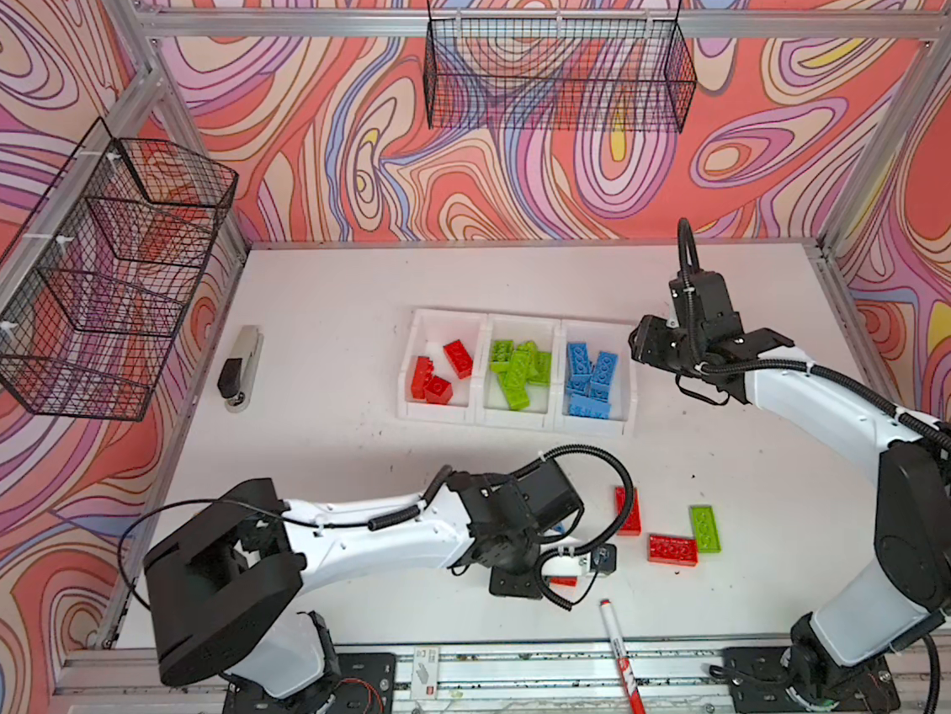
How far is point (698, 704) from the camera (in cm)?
74.0
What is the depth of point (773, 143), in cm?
111.9
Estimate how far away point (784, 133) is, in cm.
111.1
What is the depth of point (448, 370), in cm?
103.5
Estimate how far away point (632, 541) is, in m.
0.862
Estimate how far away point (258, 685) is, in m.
0.592
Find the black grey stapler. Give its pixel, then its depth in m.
(236, 380), 0.982 m
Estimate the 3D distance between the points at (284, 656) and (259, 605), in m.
0.202
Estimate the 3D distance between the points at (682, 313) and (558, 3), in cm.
52.8
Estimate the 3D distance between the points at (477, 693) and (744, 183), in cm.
95.8
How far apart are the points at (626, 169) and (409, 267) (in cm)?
46.2
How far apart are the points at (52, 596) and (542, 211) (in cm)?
95.6
